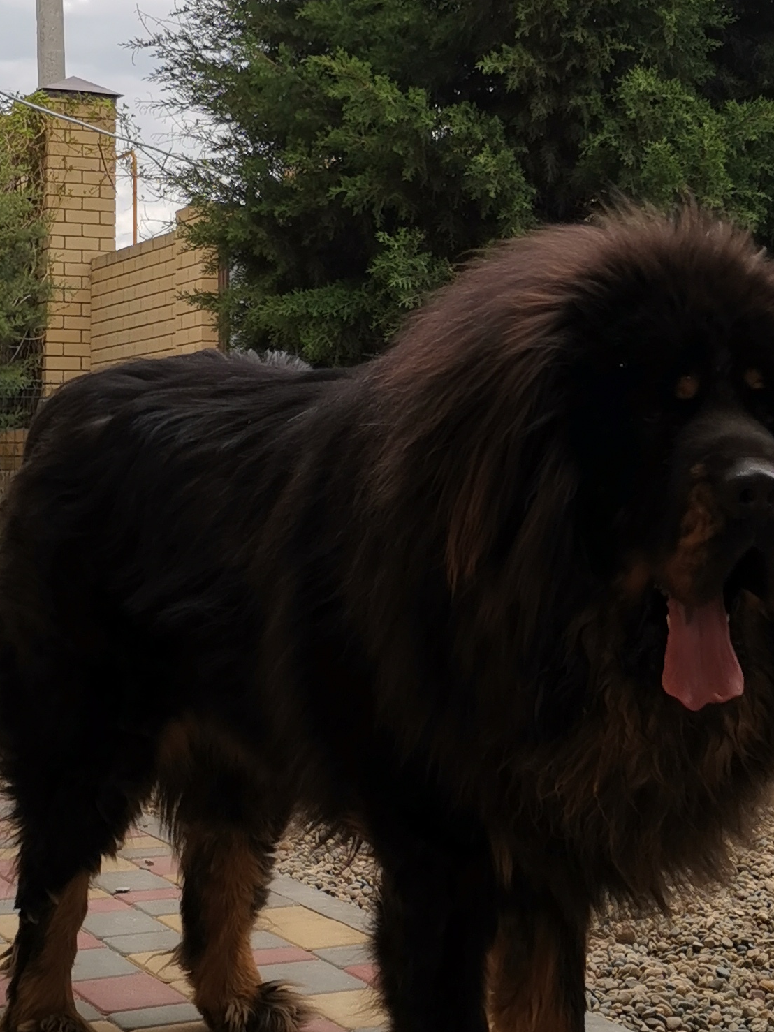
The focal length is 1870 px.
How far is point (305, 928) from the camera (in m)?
4.531
